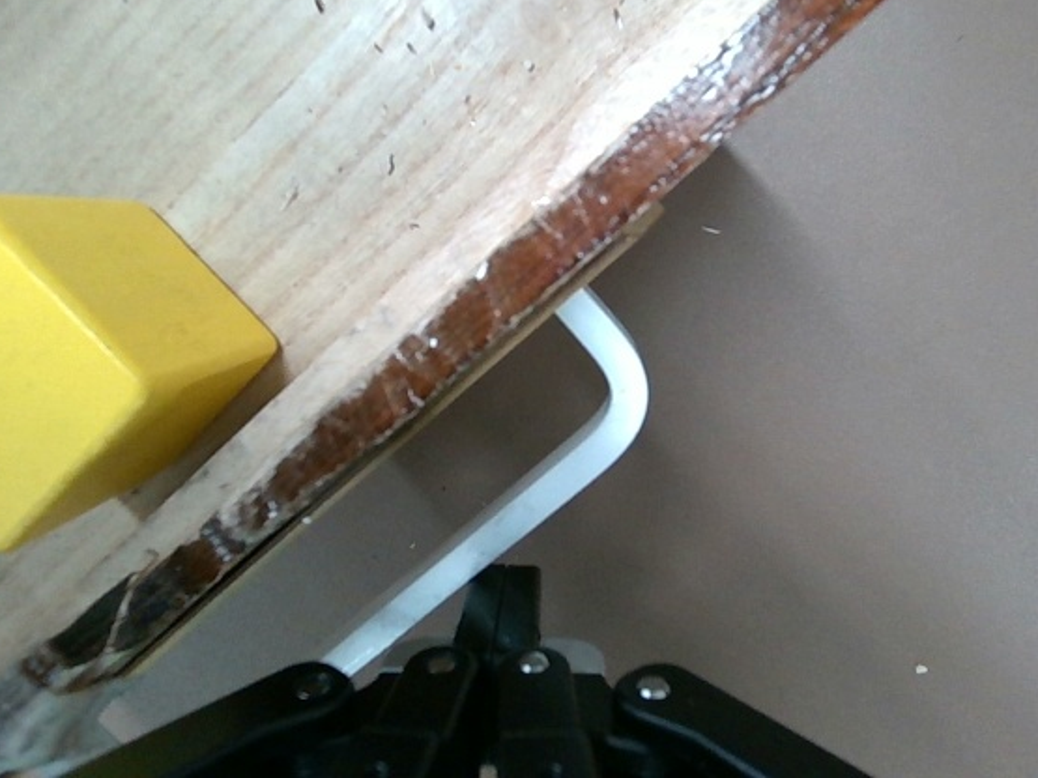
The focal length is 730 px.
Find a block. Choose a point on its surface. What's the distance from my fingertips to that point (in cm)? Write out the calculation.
Where the fingertips would meet: at (504, 611), depth: about 16.4 cm
Block: at (77, 358), depth: about 12.7 cm
Forward = object depth - fingertip depth = 12.7 - 16.4 = -3.7 cm
Right of the fingertips: about -7.3 cm
Down from the fingertips: about -5.9 cm
Straight-line distance = sqrt(forward^2 + right^2 + down^2) = sqrt((-3.7)^2 + (-7.3)^2 + (-5.9)^2) = 10.1 cm
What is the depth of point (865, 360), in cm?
27.0
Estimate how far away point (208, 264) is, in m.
0.175
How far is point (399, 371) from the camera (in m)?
0.104
